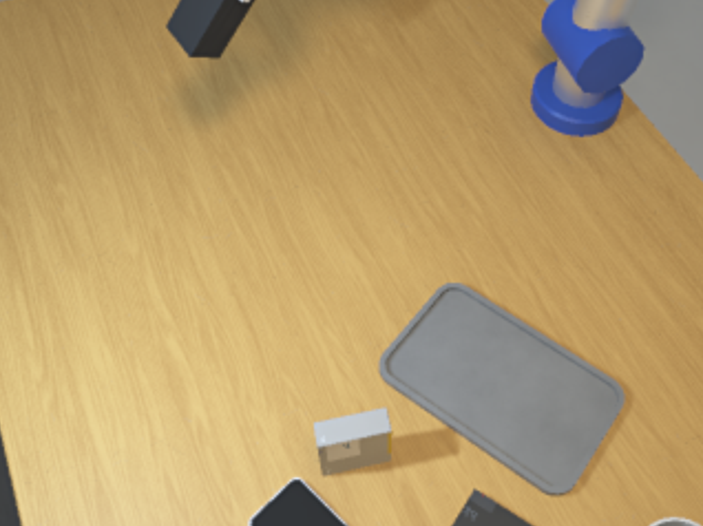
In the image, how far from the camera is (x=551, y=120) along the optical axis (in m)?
1.165

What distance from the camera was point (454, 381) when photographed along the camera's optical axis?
3.175 ft

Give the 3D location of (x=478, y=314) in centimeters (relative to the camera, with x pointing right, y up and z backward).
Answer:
(15.7, -6.4, -101.4)

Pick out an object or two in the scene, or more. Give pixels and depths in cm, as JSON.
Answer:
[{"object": "box", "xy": [354, 440], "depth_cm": 85.3}, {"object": "tray", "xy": [502, 387], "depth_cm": 96.0}, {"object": "block", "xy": [213, 3], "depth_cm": 84.8}]

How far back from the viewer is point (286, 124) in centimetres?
119.9

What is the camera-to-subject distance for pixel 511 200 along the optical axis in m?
1.113

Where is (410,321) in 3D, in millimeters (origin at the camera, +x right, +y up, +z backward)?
(72, -71, -1005)

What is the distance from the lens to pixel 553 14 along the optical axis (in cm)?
109.1

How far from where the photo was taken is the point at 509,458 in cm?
90.7

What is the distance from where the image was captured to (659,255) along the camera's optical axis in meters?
1.055

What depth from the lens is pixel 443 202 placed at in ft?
3.657
